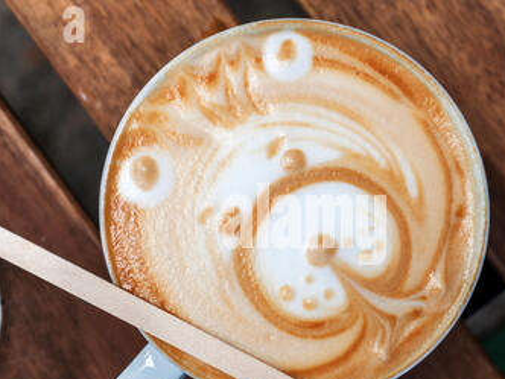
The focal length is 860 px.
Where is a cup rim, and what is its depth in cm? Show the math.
Pixel: (417, 72)
Edges: (128, 105), (487, 236)
Size in the image = sqrt((487 - 128)^2 + (236 - 105)^2) = 382 px
Physical size ≈ 10.2 cm
Distance = focal length * physical size / size in the image = 860 * 10.2 / 382 = 23.0 cm
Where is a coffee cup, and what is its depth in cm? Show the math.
Pixel: (265, 197)
Edges: (125, 288), (466, 127)
Size in the image = sqrt((466 - 125)^2 + (288 - 127)^2) = 377 px
Physical size ≈ 10.3 cm
Distance = focal length * physical size / size in the image = 860 * 10.3 / 377 = 23.5 cm
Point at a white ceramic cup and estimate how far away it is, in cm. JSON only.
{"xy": [152, 359], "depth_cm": 24.0}
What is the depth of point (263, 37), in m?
0.231
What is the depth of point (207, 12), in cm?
25.3
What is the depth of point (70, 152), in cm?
33.9
